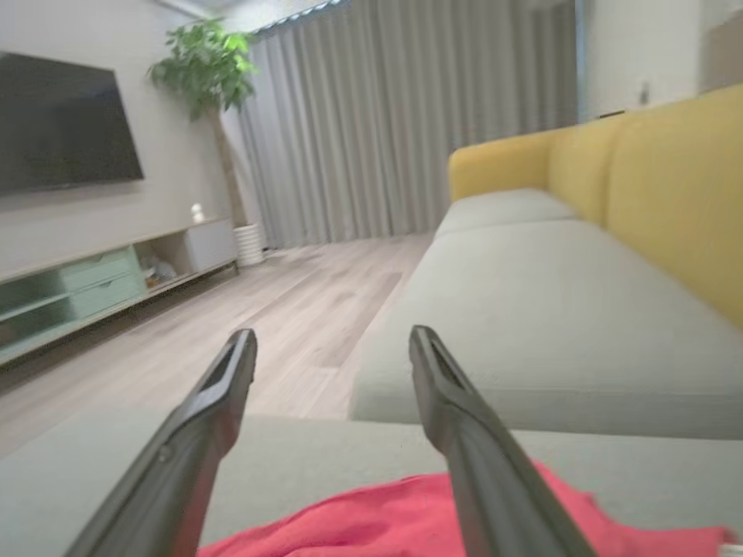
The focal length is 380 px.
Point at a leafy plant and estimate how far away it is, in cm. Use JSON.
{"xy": [205, 70], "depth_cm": 283.7}
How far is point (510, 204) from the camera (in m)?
1.837
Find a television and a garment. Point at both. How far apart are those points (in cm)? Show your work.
Television: pixel (15, 114), depth: about 190.1 cm
Garment: pixel (391, 519), depth: about 26.9 cm
Difference in the image plane: about 201.5 cm
Depth difference = 190.1 - 26.9 = 163.2 cm
Straight-line distance = sqrt(difference in the image plane^2 + depth difference^2) = sqrt(201.5^2 + 163.2^2) = 259.3 cm
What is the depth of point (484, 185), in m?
2.462
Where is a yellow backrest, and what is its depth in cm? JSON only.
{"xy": [714, 199], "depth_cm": 62.8}
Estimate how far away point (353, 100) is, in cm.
332.5
